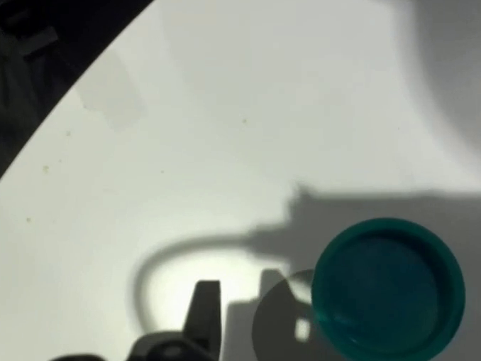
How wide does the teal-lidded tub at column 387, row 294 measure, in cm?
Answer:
Roughly 5.2 centimetres.
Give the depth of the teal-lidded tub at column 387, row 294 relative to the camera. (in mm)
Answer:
Roughly 182 millimetres.
